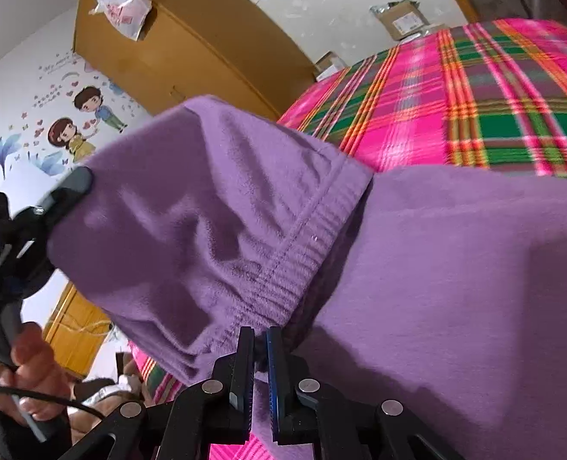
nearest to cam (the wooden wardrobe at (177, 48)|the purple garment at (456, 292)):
purple garment
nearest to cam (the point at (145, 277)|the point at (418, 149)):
point at (145, 277)
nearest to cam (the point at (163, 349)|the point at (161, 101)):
point at (163, 349)
